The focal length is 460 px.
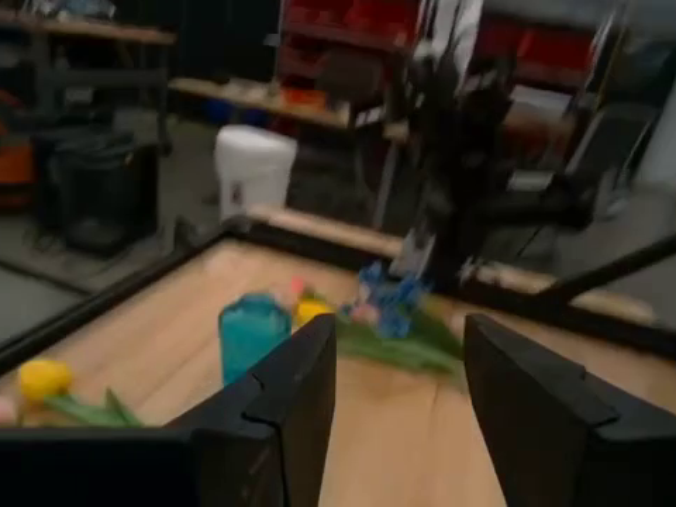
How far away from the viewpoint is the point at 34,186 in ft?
7.818

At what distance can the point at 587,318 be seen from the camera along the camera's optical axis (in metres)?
0.665

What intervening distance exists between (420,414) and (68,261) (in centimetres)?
225.5

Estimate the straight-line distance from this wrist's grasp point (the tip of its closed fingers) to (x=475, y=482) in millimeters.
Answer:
353

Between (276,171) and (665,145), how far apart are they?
13.258 ft

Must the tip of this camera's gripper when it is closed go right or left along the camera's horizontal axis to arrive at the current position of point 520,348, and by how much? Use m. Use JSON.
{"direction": "right", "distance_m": 0.018}

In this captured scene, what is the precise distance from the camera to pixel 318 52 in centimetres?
360.4

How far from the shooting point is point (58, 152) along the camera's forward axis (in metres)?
2.160

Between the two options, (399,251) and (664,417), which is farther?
(399,251)

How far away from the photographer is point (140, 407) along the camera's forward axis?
0.422 m

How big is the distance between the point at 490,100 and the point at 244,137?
211.2 cm

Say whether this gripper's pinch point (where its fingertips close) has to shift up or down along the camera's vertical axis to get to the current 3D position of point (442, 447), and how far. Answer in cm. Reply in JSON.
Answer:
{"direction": "down", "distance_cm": 16.4}

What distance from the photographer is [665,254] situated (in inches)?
22.75

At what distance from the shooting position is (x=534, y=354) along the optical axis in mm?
79

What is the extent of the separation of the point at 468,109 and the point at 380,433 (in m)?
0.364

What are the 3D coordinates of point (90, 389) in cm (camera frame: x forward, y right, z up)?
(43.3, -22.9, -12.7)

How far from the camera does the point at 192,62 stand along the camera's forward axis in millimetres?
3883

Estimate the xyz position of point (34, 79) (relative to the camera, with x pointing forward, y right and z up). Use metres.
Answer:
(3.024, -1.947, 1.119)

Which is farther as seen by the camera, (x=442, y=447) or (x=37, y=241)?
(x=37, y=241)

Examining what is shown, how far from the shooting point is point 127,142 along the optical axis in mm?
2380

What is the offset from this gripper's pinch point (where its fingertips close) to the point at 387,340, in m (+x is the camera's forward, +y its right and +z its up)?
(0.438, 0.045, -0.084)

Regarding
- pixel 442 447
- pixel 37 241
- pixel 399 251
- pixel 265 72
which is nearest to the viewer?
pixel 442 447

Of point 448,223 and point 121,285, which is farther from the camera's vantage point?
point 448,223

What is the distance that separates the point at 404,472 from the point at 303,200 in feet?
9.832

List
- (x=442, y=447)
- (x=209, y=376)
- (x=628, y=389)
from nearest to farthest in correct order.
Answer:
(x=442, y=447) < (x=209, y=376) < (x=628, y=389)

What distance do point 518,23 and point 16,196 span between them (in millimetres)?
3692

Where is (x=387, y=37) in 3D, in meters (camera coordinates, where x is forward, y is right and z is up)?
(3.412, 0.380, 1.624)
